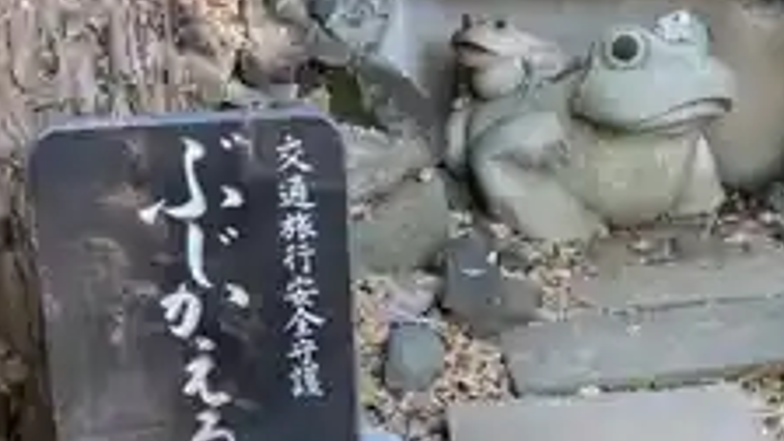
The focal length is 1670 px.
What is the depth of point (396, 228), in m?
4.148
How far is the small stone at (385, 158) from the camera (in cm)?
418.4
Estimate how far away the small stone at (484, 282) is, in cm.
400.0
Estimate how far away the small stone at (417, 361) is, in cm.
368.6
